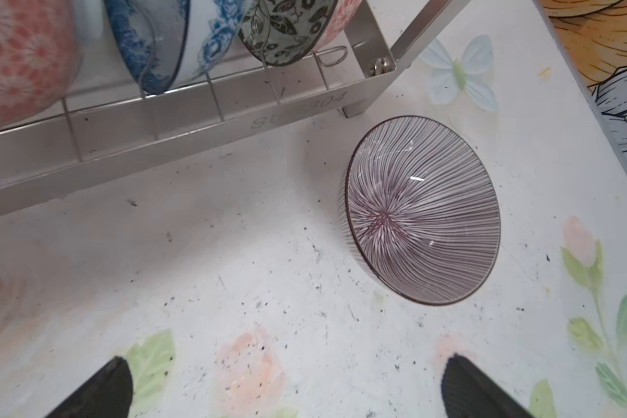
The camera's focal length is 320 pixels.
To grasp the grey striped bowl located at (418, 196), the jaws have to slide right.
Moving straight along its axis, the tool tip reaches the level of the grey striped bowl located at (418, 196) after 6.2 inches.
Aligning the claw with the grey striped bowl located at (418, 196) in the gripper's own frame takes 3.9 inches right and 0.9 inches down.
